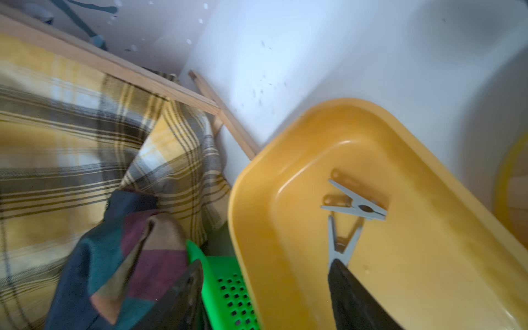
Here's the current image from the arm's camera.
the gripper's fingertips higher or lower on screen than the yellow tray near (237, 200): lower
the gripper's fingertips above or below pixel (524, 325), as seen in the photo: above
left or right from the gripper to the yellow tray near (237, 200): left
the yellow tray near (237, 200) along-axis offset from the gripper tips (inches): 3.7
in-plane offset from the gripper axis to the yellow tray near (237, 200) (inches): left by 1.2, down by 1.2
